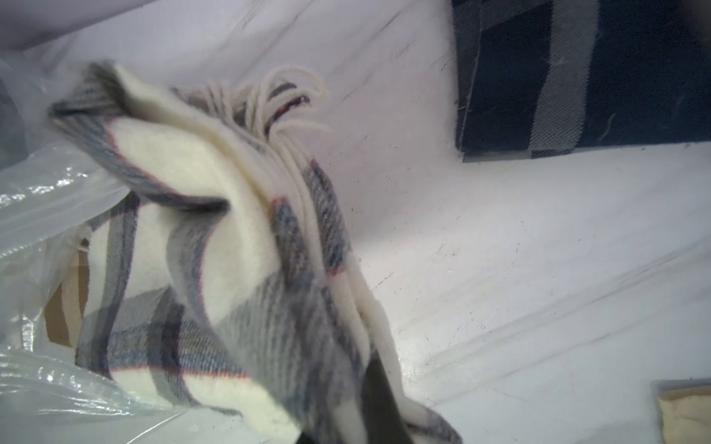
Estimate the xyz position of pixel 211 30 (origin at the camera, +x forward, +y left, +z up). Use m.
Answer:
(0.333, 0.186, 0.234)

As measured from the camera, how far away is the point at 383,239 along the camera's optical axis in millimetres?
288

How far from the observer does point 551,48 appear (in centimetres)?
20.2

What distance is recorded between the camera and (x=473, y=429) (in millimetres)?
270

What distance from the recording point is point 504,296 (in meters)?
0.262

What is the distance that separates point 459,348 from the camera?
0.893 feet

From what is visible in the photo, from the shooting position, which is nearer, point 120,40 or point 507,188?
point 507,188

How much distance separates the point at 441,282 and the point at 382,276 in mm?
65

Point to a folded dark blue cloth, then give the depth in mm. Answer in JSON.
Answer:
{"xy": [576, 76], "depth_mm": 198}

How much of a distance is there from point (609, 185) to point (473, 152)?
13.7 centimetres

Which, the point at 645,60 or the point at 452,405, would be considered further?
the point at 452,405

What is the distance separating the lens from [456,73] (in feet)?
0.878

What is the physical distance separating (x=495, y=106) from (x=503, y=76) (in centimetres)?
2.4

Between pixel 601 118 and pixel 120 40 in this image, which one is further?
pixel 120 40

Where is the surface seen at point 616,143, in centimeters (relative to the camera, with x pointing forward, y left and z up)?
(19.3, -20.7, 5.4)

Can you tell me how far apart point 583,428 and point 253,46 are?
0.542 meters

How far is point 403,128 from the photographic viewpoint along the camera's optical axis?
0.927ft

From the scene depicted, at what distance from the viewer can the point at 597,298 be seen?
0.244 m
